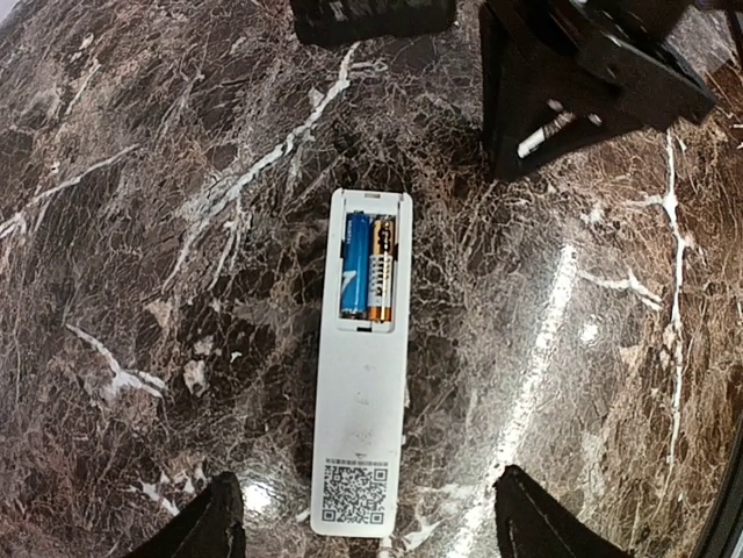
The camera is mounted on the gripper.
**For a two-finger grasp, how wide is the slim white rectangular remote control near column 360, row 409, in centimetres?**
3.4 centimetres

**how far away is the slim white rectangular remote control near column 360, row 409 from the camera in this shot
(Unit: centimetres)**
15.2 centimetres

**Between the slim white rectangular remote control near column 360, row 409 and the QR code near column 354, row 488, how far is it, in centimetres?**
3.3 centimetres

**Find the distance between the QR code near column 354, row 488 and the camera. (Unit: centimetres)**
14.6 centimetres

